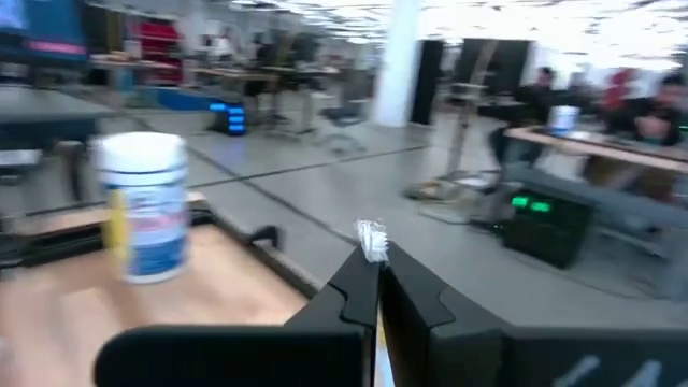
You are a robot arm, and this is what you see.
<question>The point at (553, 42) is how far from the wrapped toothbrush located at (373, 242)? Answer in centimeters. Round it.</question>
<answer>Approximately 554 centimeters.</answer>
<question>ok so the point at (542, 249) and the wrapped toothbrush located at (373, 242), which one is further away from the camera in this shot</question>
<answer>The point at (542, 249).</answer>
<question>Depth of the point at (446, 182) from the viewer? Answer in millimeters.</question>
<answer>Approximately 3790 millimeters.</answer>
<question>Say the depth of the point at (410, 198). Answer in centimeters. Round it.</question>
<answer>Approximately 348 centimeters.</answer>
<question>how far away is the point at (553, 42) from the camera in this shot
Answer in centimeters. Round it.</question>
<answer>Approximately 451 centimeters.</answer>
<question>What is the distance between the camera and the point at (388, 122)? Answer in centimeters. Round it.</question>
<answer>Approximately 646 centimeters.</answer>
